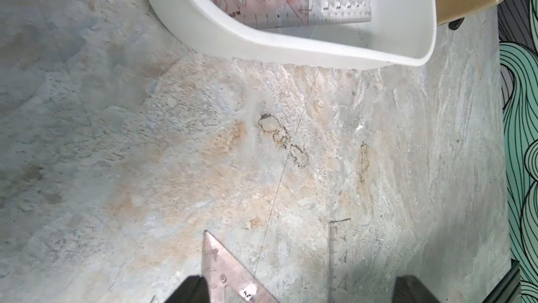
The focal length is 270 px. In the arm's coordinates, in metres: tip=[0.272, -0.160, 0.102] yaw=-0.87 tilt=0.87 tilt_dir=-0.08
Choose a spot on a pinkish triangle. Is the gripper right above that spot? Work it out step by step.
Pinkish triangle: pixel (213, 267)
Where the gripper would land: (202, 237)
Error right in the picture ≈ 0.008 m
Error up in the picture ≈ -0.018 m
Picture right, in the arm's axes = (cos(yaw), sin(yaw)) = (cos(-0.87), sin(-0.87)) = (0.645, -0.764)
Picture up, in the arm's axes = (-sin(yaw), cos(yaw)) = (0.764, 0.645)
Move = error right × picture right + error up × picture up = 0.008 × (0.645, -0.764) + (-0.018) × (0.764, 0.645) = (-0.009, -0.018) m
Goal = tip + move = (0.272, -0.160) + (-0.009, -0.018) = (0.263, -0.178) m
Length of the move = √((-0.009)² + (-0.018)²) = 0.02012 m
Lined up (within 0.02 m)? 0.02012 ≥ 0.02, so no
